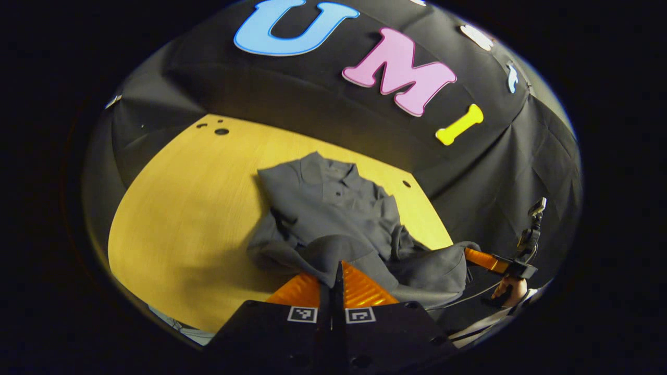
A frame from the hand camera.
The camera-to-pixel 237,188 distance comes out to 34.8 cm.
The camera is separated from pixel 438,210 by 76.3 cm.
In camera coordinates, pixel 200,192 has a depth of 28.8 cm.
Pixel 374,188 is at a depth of 56.7 cm.
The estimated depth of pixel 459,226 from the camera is 73.8 cm.
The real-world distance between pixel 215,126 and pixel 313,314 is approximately 68.4 cm.
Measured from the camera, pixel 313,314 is 6.2 cm away.
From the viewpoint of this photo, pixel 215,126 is 46.4 cm away.
